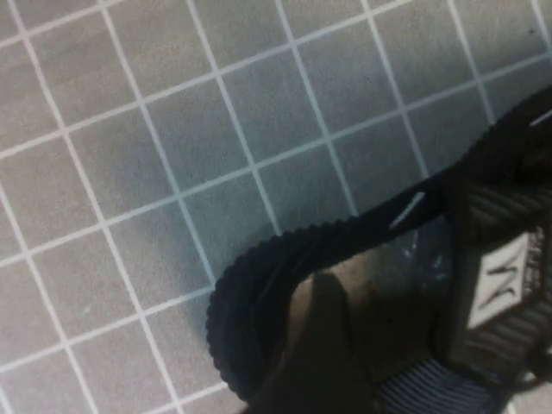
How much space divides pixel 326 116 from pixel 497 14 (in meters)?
0.10

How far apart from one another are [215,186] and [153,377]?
99 millimetres

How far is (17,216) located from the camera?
25.2cm

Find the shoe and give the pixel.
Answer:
(260,279)

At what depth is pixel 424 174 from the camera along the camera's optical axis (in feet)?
0.84

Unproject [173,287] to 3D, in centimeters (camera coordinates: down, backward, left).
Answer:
(3.7, -25.6, 4.7)

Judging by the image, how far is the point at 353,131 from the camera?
254 mm

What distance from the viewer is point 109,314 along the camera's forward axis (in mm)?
256

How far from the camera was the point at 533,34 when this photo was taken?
10.02 inches

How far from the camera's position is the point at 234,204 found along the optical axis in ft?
0.84

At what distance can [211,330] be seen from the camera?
0.827 ft

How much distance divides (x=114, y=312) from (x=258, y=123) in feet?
0.38

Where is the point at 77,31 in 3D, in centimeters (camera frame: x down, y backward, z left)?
(-8.6, -24.8, 9.1)

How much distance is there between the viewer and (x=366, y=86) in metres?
0.25

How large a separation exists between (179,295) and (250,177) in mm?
68
